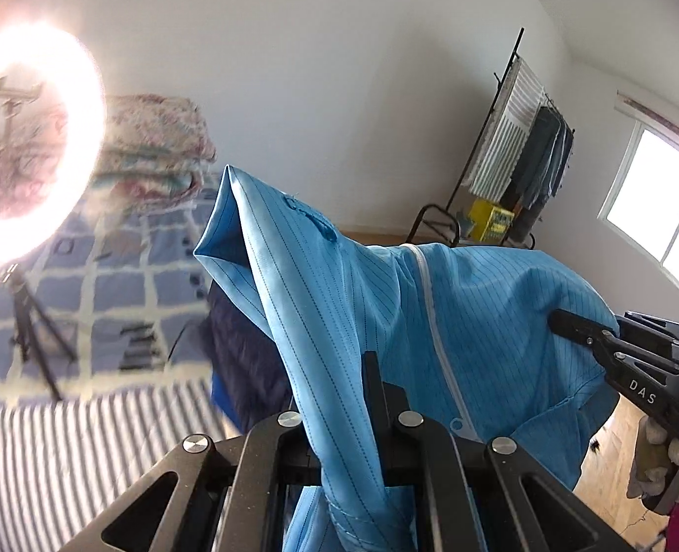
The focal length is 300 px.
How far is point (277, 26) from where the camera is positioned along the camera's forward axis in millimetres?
934

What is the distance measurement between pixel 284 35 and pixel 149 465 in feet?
4.74

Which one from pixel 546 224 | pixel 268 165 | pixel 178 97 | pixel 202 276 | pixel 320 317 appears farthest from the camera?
pixel 546 224

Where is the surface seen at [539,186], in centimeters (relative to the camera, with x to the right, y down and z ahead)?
(148.7, -67.6, 185.3)

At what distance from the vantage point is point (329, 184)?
1589mm

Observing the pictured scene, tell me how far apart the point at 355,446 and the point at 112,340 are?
24.09 inches

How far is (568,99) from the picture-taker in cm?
208.6

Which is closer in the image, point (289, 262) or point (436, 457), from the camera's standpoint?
point (436, 457)

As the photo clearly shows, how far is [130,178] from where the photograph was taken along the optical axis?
2.561ft

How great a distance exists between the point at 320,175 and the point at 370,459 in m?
1.57

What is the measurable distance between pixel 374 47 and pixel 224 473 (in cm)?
164.0

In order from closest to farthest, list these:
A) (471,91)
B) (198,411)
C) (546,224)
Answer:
(198,411), (471,91), (546,224)

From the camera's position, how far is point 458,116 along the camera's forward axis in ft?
5.62

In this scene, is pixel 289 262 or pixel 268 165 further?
pixel 268 165

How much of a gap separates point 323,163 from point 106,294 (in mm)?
1209

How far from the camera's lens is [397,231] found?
82.63 inches

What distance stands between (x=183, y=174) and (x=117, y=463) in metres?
0.87

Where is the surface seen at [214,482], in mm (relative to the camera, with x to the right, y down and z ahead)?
(-35, 56, 64)

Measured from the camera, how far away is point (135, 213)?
0.85 meters

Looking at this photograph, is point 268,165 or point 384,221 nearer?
point 268,165

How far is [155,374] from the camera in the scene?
448 millimetres

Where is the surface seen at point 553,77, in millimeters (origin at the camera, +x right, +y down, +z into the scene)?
(1953, -1855, 1837)

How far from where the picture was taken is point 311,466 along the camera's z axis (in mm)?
70
